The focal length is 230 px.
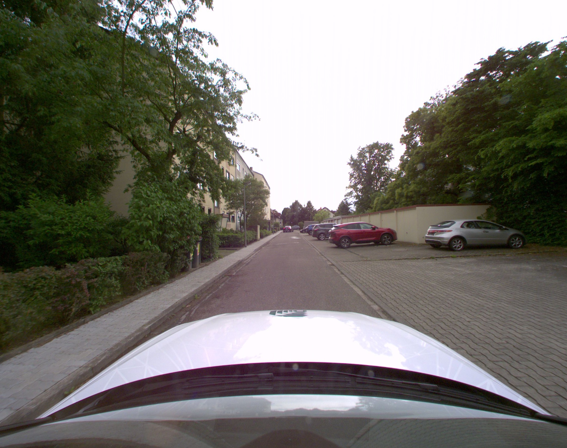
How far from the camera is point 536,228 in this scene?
37.5 feet

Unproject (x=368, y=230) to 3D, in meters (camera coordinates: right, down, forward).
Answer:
(5.41, 0.44, 14.56)

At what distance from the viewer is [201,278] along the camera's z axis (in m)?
6.48

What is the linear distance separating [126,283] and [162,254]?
3.42 ft

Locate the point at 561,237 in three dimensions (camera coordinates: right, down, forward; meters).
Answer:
(12.92, 0.62, 10.52)

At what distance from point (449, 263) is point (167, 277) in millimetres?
9062

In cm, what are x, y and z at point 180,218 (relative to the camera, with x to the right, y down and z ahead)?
(-273, -14, 608)

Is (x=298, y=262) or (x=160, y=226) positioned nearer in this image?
(x=160, y=226)

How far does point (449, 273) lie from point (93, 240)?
9.22m

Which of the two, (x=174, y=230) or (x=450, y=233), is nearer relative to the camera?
(x=174, y=230)

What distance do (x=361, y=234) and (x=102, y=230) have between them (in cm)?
1308

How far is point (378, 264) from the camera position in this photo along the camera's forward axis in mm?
8211

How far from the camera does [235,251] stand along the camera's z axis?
13208 millimetres

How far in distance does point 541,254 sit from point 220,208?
25.2m

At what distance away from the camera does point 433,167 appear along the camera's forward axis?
2433 cm

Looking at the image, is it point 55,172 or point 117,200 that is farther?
point 117,200

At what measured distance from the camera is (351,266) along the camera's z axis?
803 centimetres

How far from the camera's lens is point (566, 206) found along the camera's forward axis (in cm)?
1054

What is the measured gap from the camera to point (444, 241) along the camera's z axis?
1065 cm

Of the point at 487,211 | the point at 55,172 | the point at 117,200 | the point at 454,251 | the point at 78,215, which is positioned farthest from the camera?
the point at 117,200

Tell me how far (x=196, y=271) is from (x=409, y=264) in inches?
292

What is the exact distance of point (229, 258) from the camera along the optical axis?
1021cm

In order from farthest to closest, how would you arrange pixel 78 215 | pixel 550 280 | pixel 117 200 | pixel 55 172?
1. pixel 117 200
2. pixel 55 172
3. pixel 550 280
4. pixel 78 215
